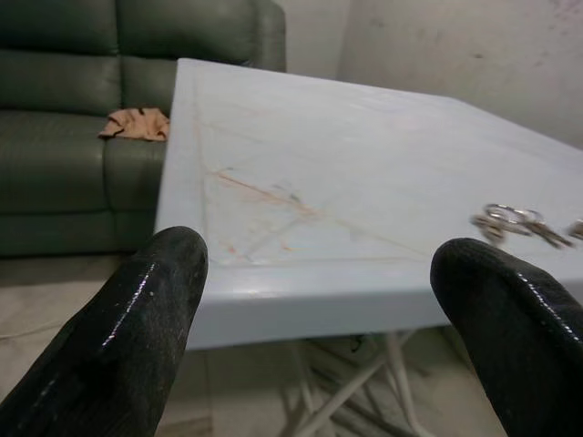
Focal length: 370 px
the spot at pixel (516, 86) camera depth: 953 mm
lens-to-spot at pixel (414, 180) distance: 407 mm
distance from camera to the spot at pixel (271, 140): 441 mm
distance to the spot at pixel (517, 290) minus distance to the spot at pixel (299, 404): -803 mm
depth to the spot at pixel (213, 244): 236 mm
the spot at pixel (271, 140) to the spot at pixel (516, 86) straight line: 829 mm
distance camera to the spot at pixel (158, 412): 72 mm
